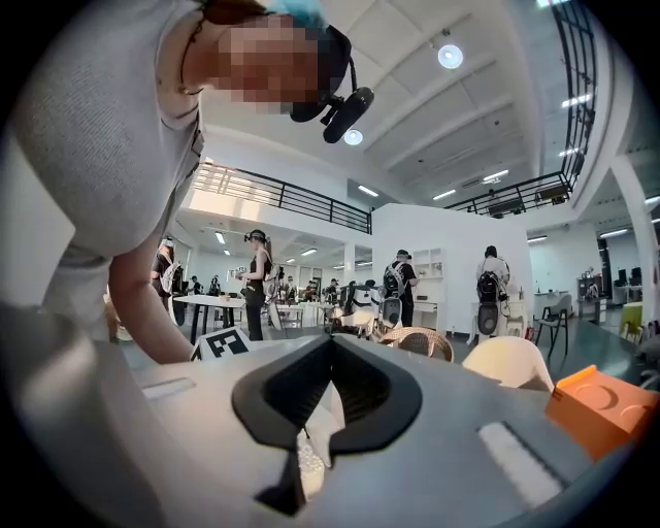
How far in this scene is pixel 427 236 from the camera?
10.782ft

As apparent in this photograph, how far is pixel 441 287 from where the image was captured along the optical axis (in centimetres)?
282.3

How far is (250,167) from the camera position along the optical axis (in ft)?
11.45

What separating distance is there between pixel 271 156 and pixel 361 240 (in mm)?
3688

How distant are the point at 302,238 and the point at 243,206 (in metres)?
1.86

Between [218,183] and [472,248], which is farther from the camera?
[218,183]

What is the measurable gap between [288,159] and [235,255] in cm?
487.8

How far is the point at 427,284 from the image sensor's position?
310.6cm

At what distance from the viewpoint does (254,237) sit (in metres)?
1.91

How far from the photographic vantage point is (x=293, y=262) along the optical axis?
762.4 cm

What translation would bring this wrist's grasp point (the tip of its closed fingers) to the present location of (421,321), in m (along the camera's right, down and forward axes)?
(1.890, 1.287, 2.888)

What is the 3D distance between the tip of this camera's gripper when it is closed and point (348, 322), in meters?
1.86

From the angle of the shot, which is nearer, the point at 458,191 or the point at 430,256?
the point at 430,256

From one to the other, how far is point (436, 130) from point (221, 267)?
10.03m

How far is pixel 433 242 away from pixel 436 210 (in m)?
0.76

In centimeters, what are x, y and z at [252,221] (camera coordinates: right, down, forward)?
(-183.2, -85.4, 320.8)

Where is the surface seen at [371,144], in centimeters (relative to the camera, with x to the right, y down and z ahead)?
(141.3, -430.3, 501.9)

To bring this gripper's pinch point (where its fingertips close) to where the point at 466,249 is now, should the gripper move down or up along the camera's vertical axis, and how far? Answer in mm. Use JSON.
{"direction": "up", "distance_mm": 257}

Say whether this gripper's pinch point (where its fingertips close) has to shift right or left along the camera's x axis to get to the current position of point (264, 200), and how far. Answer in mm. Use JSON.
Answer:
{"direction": "left", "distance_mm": 1750}

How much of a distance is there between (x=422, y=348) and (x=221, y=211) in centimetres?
396.2

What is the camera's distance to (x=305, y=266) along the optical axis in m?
7.83

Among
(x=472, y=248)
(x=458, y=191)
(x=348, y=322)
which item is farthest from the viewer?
(x=458, y=191)

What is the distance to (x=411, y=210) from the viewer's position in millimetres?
3726

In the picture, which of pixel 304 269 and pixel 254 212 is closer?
pixel 254 212

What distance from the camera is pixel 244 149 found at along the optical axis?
11.236ft

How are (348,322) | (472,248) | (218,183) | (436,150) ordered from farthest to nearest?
(436,150) → (218,183) → (472,248) → (348,322)

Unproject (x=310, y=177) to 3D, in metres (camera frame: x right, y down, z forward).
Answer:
(-0.706, -2.486, 4.421)
